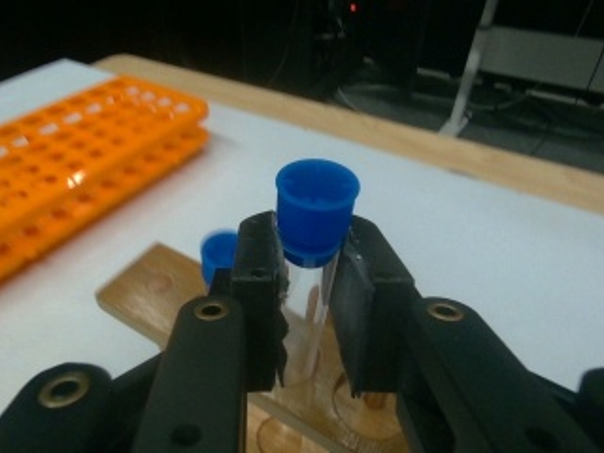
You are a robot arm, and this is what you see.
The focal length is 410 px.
**Question:** The blue-capped tube at pixel x=318, y=212 and the spot at pixel x=27, y=246: how much farther off is the second one?
A) 18.9 centimeters
B) 11.4 centimeters
**Answer:** A

**Question:** I'd like the distance from the camera to the spot at pixel x=586, y=299.
A) 8.6 centimeters
B) 26.9 centimeters
C) 18.4 centimeters
D) 12.6 centimeters
**Answer:** B

**Question:** What is the distance between the spot at pixel x=27, y=246 and the blue-capped tube at pixel x=318, y=212, measured point to point?
A) 26.5 centimeters
B) 44.2 centimeters
**Answer:** A

**Question:** In three-dimensional space, how far apart are the spot at pixel x=182, y=185 and the spot at pixel x=557, y=359?
A) 49.7 centimeters
B) 86.7 centimeters
C) 151.4 centimeters
D) 28.5 centimeters
**Answer:** D

**Question:** In this photo, does the spot at pixel x=480, y=278 lie less than 40 centimeters from the point the shot was taken from?
A) No
B) Yes
**Answer:** B

**Question:** How much is the distance from the spot at pixel x=586, y=299 to the spot at pixel x=480, y=278?
A) 21.5 centimeters
B) 11.4 centimeters
C) 6.1 centimeters
**Answer:** C

**Question:** What depth would a depth sensor at the camera report for the spot at pixel x=182, y=185?
A) 10.1 centimeters
B) 15.1 centimeters
C) 34.3 centimeters
D) 22.8 centimeters
**Answer:** C

**Question:** Compare the depth of the spot at pixel x=342, y=404 and the spot at pixel x=404, y=59. Which is farther?
A) the spot at pixel x=404, y=59
B) the spot at pixel x=342, y=404
**Answer:** A

